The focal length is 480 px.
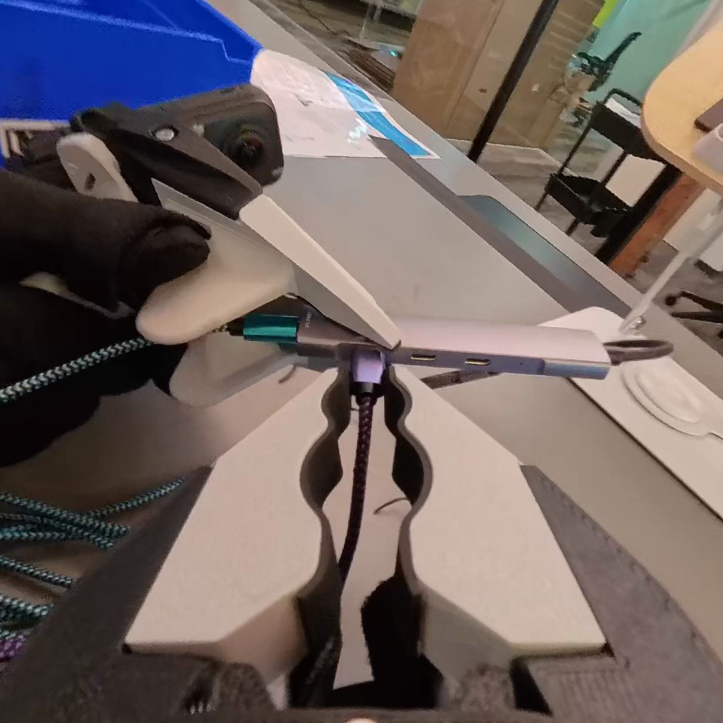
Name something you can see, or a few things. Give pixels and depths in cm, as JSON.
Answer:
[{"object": "purple plug", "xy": [366, 366], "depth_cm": 14.8}, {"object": "hub", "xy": [495, 345], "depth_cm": 16.4}]

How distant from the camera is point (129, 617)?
0.206ft

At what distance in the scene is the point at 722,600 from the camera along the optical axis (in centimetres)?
26.9

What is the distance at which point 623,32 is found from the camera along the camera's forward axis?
4.734 meters

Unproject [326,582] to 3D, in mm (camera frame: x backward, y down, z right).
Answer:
(-71, 34, -5)

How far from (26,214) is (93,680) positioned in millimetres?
135

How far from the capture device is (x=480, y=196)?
0.637 metres

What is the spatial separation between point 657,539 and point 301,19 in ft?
16.231

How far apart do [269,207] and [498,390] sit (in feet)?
0.785

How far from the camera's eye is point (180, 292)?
153mm

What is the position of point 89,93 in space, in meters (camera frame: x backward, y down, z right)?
(-0.297, -0.149, -0.154)

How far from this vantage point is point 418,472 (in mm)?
97

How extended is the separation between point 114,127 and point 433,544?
174mm

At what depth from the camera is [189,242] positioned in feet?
0.503

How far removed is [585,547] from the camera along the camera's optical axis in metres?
0.074
